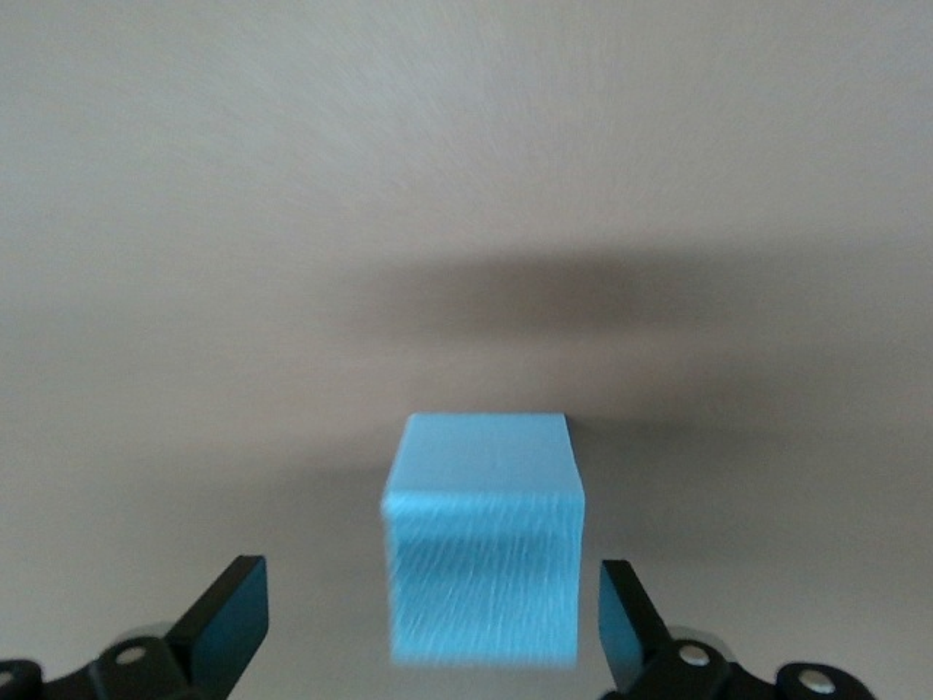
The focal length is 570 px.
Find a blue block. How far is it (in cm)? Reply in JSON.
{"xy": [484, 489], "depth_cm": 16.9}
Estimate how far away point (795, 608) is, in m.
0.238
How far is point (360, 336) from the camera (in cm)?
20.8
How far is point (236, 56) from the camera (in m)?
0.180
